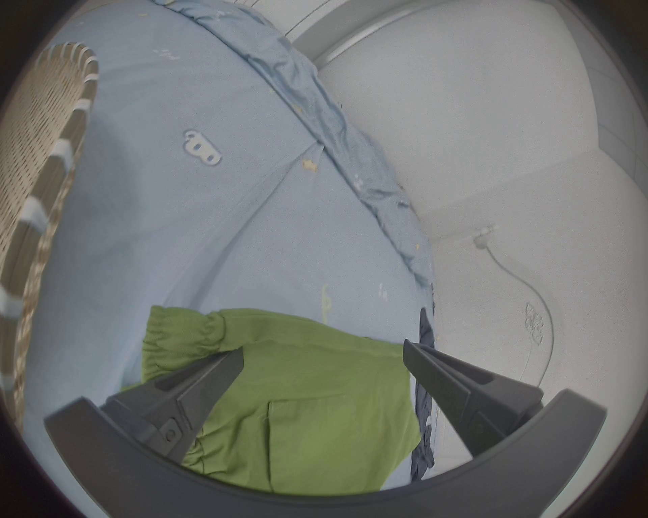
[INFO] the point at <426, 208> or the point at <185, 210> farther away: The point at <426, 208>.
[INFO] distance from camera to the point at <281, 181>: 0.223 meters.
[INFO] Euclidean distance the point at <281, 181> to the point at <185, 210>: 0.136 meters.
